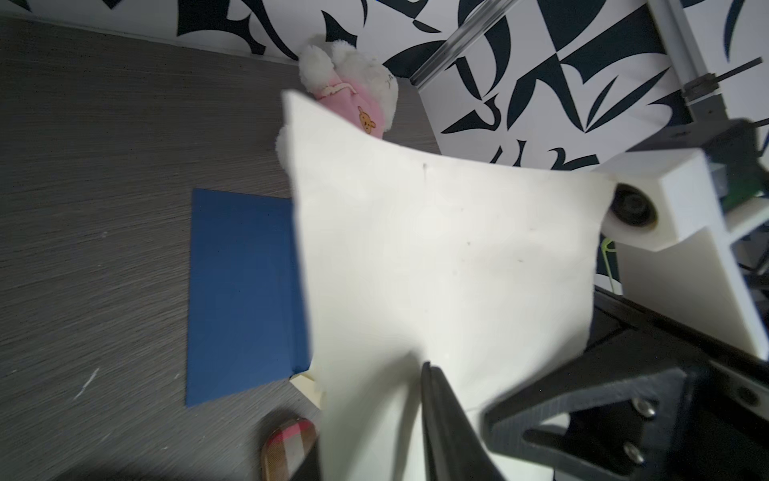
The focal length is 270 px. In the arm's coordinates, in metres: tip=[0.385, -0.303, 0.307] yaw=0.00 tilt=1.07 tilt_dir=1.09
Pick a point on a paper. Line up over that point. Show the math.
Paper: at (447, 251)
Spot straight below the gripper: (391, 383)
Error right in the picture ≈ 0.003 m
Error up in the picture ≈ 0.039 m
Picture right, in the arm's axes = (cos(yaw), sin(yaw)) = (cos(0.00), sin(0.00)) = (1.000, 0.000)
Picture up, in the arm's axes = (-sin(yaw), cos(yaw)) = (0.000, 1.000)
Move = error right × picture right + error up × picture up = 0.003 × (1.000, 0.000) + 0.039 × (0.000, 1.000) = (0.003, 0.039) m
Target = tip + move = (0.385, -0.303) + (0.003, 0.039) = (0.388, -0.264) m
Length of the move = √(0.003² + 0.039²) = 0.039 m
Lined up before the move (within 0.02 m)? 0.039 ≥ 0.02, so no
